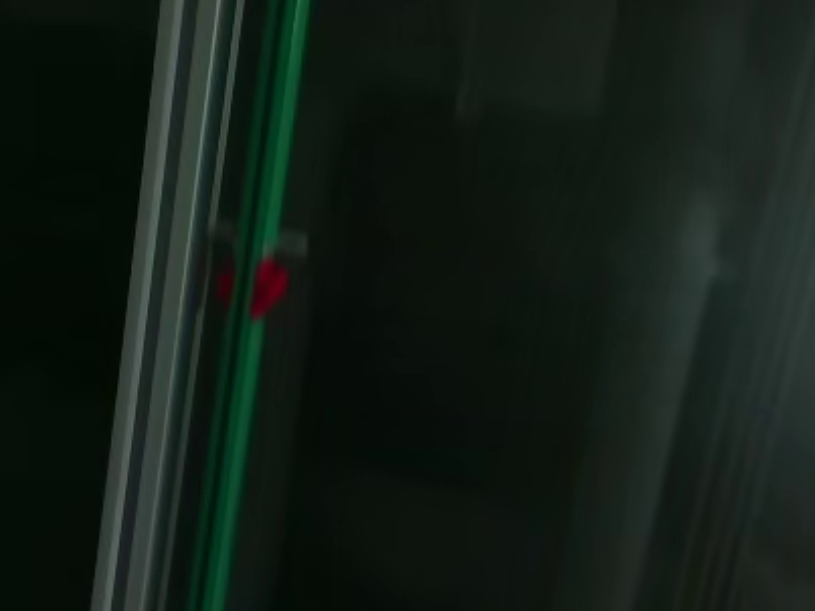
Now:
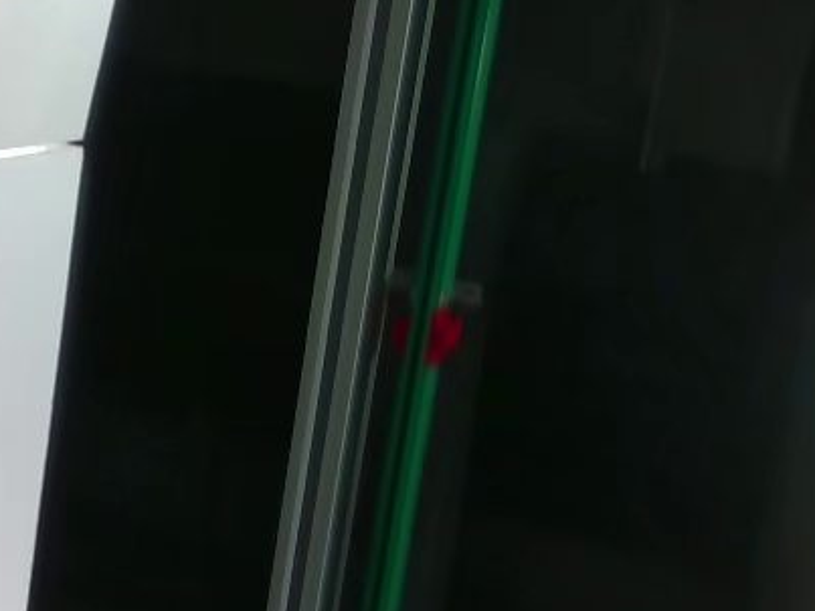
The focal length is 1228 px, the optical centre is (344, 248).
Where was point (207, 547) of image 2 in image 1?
[35, 507]
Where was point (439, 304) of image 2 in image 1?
[263, 255]
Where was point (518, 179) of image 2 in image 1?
[340, 128]
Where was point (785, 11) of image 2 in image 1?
out of view
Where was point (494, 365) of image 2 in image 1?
[321, 314]
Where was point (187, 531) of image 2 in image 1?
[13, 492]
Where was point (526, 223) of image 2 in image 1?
[349, 172]
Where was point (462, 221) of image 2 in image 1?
[285, 171]
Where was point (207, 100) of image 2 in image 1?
[16, 49]
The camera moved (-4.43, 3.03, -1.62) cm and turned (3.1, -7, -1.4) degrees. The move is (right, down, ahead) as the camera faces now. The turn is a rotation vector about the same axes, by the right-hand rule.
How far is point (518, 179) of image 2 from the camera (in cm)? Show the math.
Same point in image 1: (340, 128)
Lens distortion: small
With the camera's turn undone = (340, 128) rotated by (-3.1, 7, 1.4) degrees = (493, 196)
Parallax in x = 493 - 518 = -25 px
Pixels from centre = 493 - 344 = 149 px
Depth = (focal length * move right - pixels from centre * move ahead) / parallax = (1228 * (-4.43) - 149 * (-1.62)) / (-25) = (-5440.04 - (-241.38)) / (-25) = -5198.66 / (-25) = 207.9 cm
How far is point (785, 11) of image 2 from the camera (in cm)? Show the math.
Same point in image 1: out of view, so can't triangulate
Depth: about 187.8 cm
